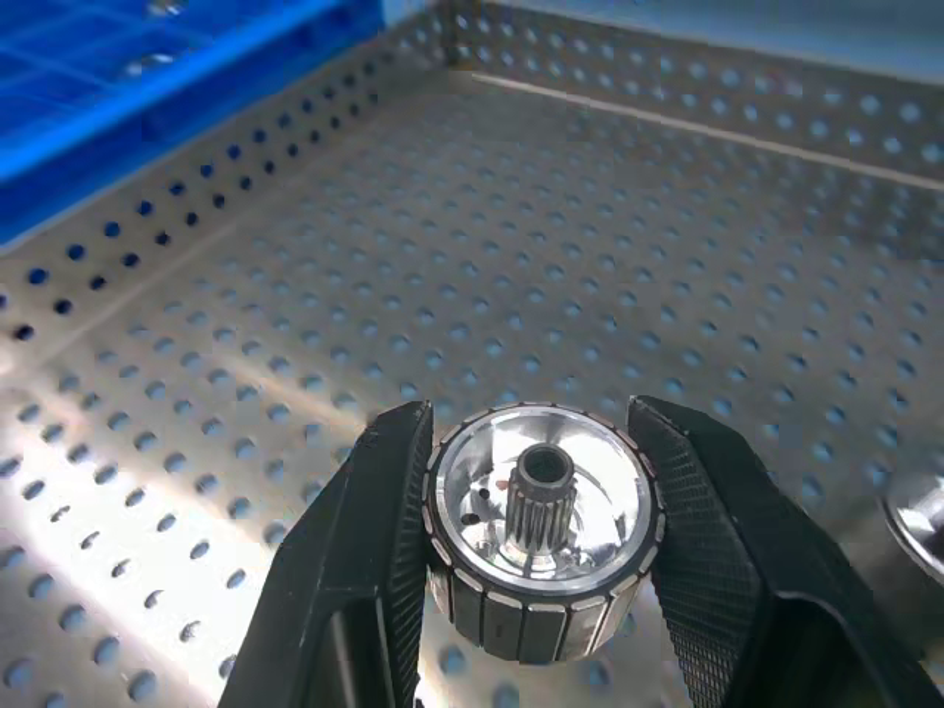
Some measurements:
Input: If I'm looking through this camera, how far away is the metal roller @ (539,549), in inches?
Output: Roughly 3.1 in from the viewpoint.
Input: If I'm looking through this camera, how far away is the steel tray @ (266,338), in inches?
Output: Roughly 9.1 in from the viewpoint.
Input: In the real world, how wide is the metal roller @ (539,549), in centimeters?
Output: About 3.1 cm.
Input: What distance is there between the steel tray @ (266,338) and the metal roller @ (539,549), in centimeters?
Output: approx 17.9 cm
